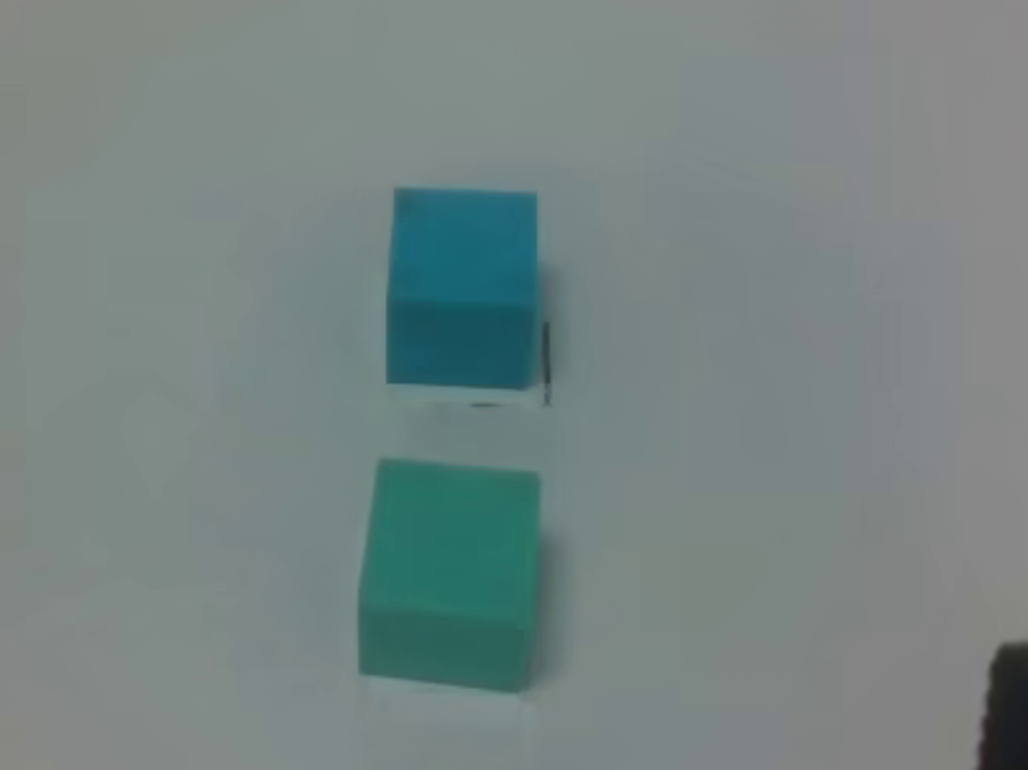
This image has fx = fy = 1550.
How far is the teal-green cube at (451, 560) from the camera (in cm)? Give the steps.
Physical span ≈ 5.3 cm
Edges: (440, 682), (461, 466)
Apparent span = √((461 − 440)² + (682 − 466)²) = 217 px
Distance from the camera = focal length × physical span / apparent span = 1550 × 5.3 / 217 = 37.9 cm
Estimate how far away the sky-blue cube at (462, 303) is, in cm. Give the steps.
Physical span ≈ 5.4 cm
Edges: (462, 190), (462, 385)
Apparent span = 385 − 190 = 195 px
Distance from the camera = focal length × physical span / apparent span = 1550 × 5.4 / 195 = 42.9 cm
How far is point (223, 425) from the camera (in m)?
0.434
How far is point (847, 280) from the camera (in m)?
0.465
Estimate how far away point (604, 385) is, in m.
0.442
